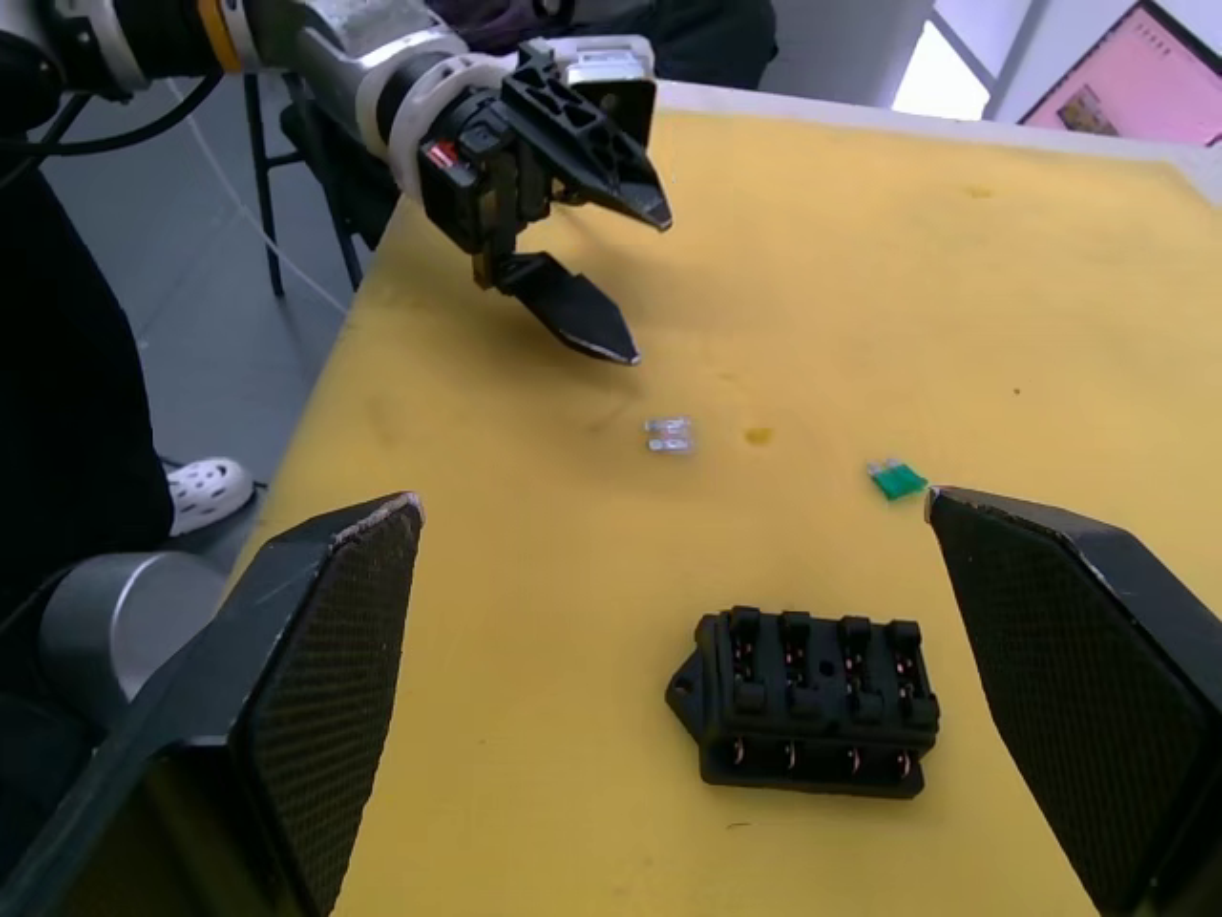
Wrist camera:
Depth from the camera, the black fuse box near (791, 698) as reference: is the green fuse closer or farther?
Farther
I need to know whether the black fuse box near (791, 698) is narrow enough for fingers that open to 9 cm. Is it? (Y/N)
Y
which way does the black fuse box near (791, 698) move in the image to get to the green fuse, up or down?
Up
